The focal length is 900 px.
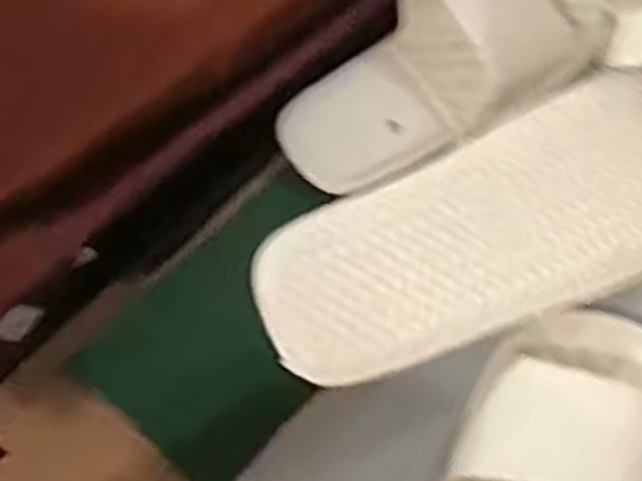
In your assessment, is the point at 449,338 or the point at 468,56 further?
the point at 468,56

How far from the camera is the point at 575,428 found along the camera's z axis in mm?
441

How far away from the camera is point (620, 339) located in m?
0.46

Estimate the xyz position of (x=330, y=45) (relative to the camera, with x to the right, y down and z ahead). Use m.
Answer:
(0.007, -0.124, 0.573)

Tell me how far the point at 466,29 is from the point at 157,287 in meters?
0.24

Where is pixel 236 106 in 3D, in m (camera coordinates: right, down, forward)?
(-0.047, -0.079, 0.541)

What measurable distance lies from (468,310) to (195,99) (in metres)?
0.19

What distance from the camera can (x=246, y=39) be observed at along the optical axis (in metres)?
0.52

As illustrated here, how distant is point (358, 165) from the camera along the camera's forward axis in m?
0.55

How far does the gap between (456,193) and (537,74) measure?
148 millimetres

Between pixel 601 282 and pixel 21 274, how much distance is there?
287 millimetres

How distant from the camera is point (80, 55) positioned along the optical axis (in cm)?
51.4

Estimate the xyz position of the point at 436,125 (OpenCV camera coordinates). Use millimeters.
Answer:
(73, -72, 557)

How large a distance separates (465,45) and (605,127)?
0.12m

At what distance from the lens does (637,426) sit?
43.9cm

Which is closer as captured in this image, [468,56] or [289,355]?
[289,355]

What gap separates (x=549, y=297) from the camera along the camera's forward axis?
0.46 m

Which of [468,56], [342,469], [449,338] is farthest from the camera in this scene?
[468,56]

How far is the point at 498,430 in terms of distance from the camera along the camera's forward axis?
44.2 centimetres

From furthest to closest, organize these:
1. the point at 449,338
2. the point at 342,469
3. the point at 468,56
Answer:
the point at 468,56 > the point at 342,469 > the point at 449,338

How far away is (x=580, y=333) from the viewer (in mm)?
459

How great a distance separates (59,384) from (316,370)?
166 mm
